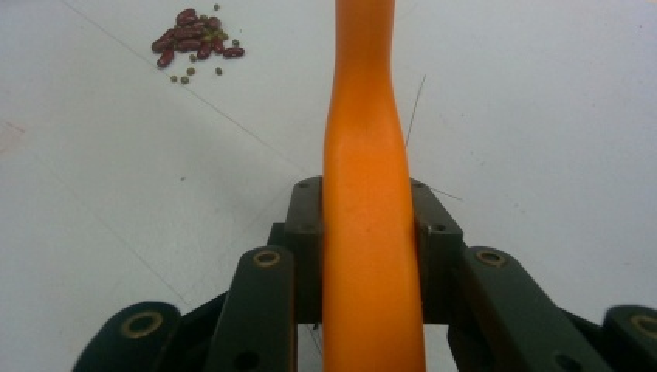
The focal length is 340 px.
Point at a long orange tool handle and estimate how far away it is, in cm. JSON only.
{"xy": [372, 303], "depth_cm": 7.2}
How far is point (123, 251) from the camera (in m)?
0.173
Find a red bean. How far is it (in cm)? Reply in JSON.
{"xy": [165, 59], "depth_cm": 23.2}
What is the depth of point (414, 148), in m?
0.206
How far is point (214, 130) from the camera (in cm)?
20.9
